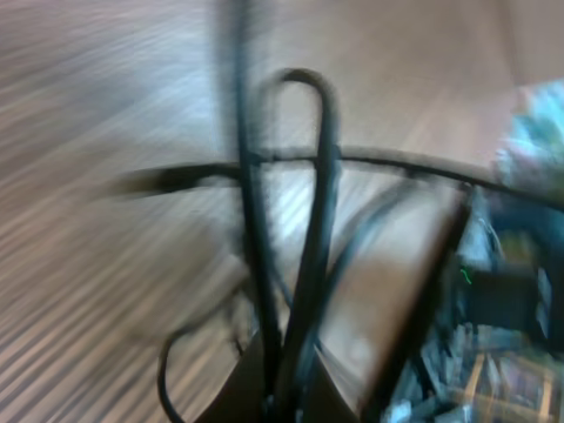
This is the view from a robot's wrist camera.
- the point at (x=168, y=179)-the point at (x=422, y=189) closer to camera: point at (x=168, y=179)
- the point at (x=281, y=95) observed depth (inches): 9.2
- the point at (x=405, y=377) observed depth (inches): 12.0
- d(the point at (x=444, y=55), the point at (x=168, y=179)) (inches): 15.0
